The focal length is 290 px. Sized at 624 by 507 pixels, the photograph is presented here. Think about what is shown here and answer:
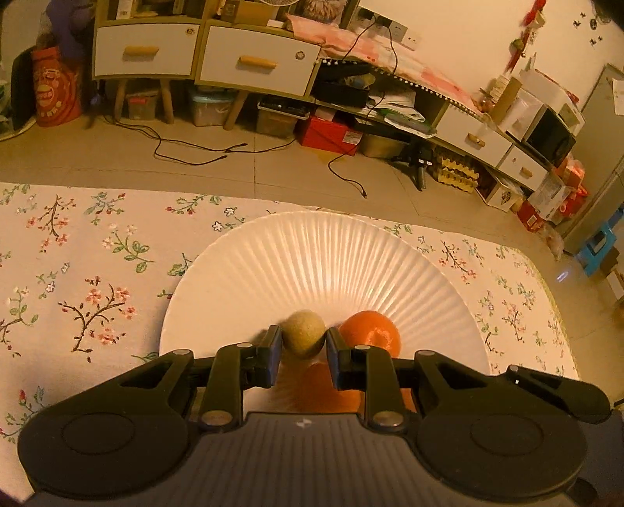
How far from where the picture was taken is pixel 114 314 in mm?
153

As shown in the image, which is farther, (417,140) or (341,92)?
(417,140)

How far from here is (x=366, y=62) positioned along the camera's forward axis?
0.764 metres

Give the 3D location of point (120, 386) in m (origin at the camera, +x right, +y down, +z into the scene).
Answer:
(-0.050, 0.033, 0.064)

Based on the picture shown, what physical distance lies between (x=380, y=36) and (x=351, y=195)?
27.86 inches

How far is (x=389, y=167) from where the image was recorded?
3.708ft

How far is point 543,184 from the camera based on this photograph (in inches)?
48.62

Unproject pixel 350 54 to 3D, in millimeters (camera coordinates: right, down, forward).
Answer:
(149, -681, 736)

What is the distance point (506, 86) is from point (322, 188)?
3.365ft

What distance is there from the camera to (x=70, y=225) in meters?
0.175

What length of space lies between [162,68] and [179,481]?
102.2 cm

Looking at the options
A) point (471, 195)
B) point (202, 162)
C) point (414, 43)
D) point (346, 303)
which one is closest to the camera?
point (346, 303)

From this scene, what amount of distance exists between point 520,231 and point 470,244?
1.449 m

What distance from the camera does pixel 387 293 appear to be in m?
0.208

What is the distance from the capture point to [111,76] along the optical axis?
0.643 meters

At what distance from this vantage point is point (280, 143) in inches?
38.51

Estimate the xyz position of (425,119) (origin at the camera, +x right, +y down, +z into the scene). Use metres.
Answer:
(0.488, -0.592, 0.980)

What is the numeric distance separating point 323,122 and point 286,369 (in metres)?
0.982

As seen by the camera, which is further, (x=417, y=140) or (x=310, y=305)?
(x=417, y=140)

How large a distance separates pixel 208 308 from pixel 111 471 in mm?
112

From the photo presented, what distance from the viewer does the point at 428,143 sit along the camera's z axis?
105.9 cm

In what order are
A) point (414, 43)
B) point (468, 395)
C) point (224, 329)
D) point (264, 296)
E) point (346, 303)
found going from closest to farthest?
point (468, 395)
point (224, 329)
point (264, 296)
point (346, 303)
point (414, 43)

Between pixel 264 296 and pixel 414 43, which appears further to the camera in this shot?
pixel 414 43
